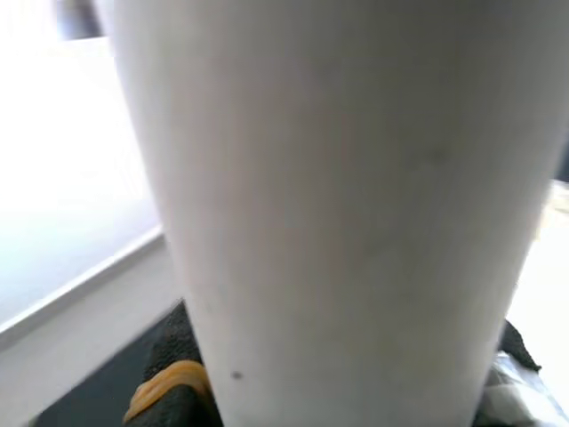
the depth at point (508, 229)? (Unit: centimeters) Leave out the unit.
4.6

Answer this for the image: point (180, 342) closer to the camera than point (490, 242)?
Nope.

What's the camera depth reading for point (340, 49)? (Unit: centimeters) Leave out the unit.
3.5

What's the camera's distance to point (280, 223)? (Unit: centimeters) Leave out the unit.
4.3

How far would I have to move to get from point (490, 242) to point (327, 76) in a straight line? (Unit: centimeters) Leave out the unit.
3.0

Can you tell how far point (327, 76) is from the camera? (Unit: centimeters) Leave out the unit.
3.6

